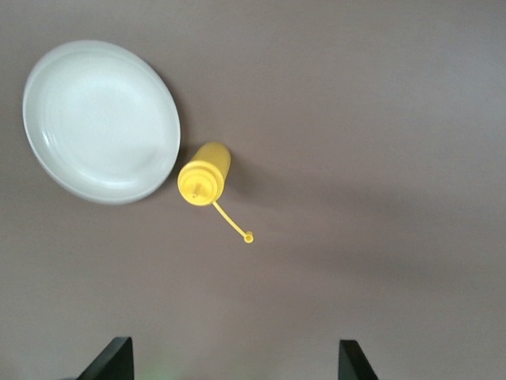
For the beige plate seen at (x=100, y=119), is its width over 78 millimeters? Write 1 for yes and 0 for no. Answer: 1
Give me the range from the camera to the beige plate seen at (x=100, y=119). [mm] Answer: The beige plate seen at (x=100, y=119) sits about 455 millimeters away.
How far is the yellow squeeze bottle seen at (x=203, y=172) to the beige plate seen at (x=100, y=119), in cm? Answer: That's roughly 21.5 centimeters.
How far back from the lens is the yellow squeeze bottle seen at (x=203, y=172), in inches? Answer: I'd say 13.1 inches.
